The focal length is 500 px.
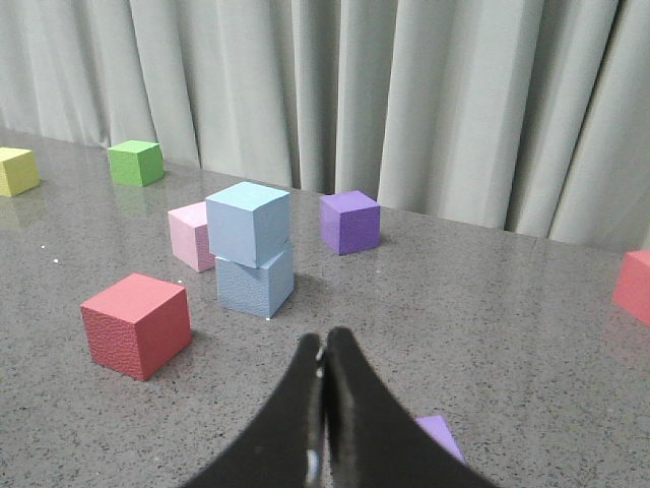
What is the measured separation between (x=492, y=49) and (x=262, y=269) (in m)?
0.417

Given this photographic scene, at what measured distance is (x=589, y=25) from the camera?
0.584 meters

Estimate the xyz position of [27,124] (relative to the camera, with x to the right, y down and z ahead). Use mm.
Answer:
(-674, -246, 1156)

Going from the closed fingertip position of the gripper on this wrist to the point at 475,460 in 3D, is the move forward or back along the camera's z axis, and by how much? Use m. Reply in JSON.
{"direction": "forward", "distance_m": 0.244}

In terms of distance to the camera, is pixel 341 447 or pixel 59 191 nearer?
pixel 341 447

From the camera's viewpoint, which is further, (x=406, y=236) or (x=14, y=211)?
(x=14, y=211)

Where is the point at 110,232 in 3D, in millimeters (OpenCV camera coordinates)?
(-289, 0, 687)

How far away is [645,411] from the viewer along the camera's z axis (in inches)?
15.93

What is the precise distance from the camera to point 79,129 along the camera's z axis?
1.068 metres

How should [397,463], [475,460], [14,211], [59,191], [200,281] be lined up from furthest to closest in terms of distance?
1. [59,191]
2. [14,211]
3. [200,281]
4. [475,460]
5. [397,463]

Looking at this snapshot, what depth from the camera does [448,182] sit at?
0.754 meters

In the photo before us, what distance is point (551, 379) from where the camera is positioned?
438mm

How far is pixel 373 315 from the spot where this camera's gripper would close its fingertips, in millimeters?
410

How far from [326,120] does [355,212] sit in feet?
0.859

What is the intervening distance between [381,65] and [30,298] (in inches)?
21.87

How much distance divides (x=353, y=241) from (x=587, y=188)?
0.309 meters

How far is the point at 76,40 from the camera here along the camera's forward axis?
3.204 ft

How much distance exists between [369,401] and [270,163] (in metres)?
0.806

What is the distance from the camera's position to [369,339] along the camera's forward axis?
0.484m

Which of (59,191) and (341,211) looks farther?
(59,191)

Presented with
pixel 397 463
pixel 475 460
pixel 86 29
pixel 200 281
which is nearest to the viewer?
pixel 397 463

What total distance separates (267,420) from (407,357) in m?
0.402

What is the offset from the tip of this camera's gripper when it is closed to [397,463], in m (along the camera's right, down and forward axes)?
(0.007, -0.002, -0.052)

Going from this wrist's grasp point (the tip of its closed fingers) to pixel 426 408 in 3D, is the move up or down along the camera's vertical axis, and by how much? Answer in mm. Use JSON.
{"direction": "down", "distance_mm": 109}

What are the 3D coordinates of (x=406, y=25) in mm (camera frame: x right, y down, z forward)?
(113, -275, 672)

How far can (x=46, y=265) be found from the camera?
604 millimetres

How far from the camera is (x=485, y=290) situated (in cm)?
56.9
